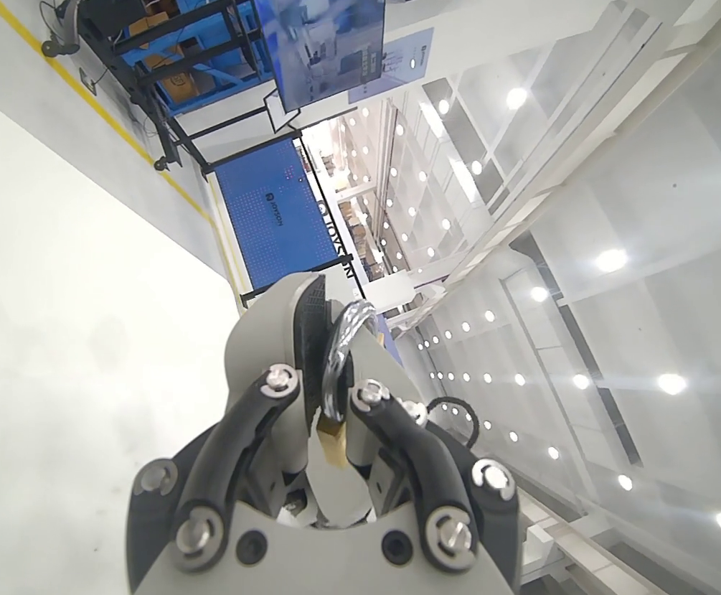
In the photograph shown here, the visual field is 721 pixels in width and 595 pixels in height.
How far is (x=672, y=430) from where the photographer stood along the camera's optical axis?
591.7 centimetres

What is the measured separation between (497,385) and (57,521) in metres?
9.087

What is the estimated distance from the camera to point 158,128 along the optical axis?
2.289 m

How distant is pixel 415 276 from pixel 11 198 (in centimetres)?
816.3

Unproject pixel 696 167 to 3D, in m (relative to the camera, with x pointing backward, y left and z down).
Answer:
(-5.005, -4.857, -1.874)

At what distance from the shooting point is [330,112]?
3.578 m

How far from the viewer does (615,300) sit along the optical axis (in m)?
6.494

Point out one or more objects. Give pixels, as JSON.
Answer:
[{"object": "silver steel shackle", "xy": [345, 350]}]

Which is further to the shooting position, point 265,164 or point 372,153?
point 372,153

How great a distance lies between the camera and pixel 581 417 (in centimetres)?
700.3

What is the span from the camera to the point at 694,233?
17.082 feet

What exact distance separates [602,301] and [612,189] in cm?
202.2

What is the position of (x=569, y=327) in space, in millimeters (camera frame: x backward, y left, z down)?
(-7236, -4275, 618)

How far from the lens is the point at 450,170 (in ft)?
24.498

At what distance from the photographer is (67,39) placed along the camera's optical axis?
1.442 metres

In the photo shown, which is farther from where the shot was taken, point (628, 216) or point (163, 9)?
point (628, 216)

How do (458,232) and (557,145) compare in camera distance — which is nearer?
(557,145)

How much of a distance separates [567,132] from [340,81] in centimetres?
502.0
